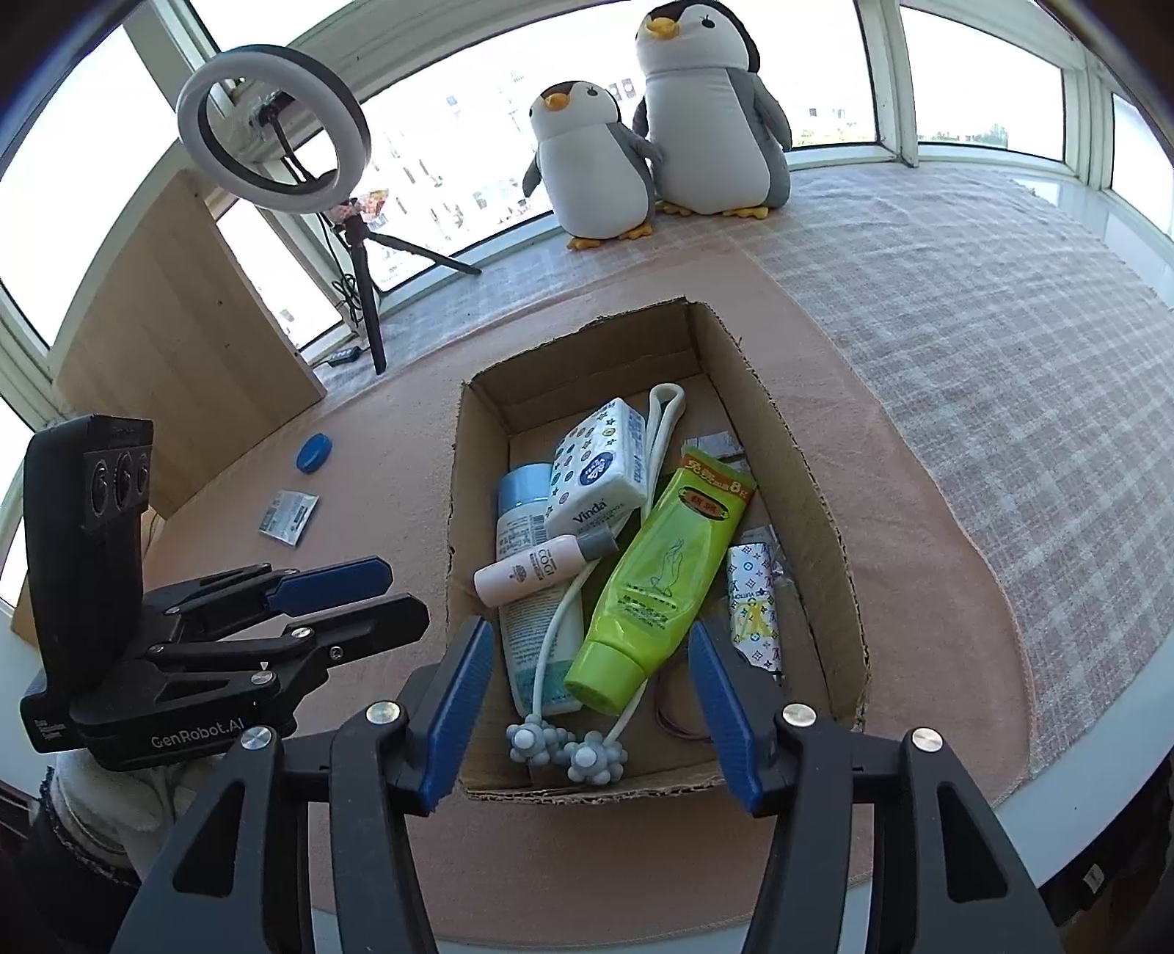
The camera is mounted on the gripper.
To get the cardboard box at (523, 402) to the green tube, which way does it have to go in the frame: down or up?
Down
Moving the spotted tissue pack so it sits at the cardboard box at (523, 402): farther from the camera, or closer to the camera?
Farther
Does the green tube have a width above 66 mm? Answer yes or no.
No
